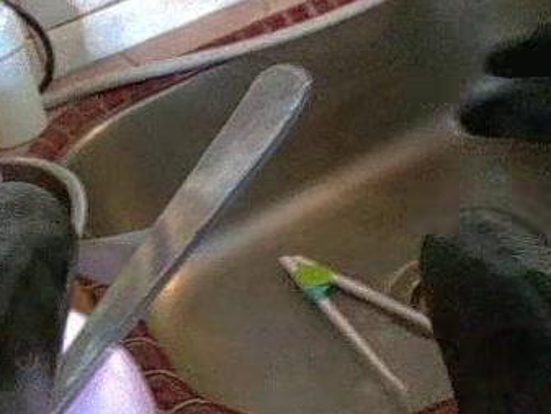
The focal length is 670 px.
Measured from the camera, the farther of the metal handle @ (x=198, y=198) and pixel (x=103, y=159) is pixel (x=103, y=159).
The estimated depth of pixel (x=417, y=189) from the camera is 542 millimeters.
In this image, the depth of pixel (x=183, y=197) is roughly 130 millimeters.
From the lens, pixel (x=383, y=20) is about 506 millimeters away.
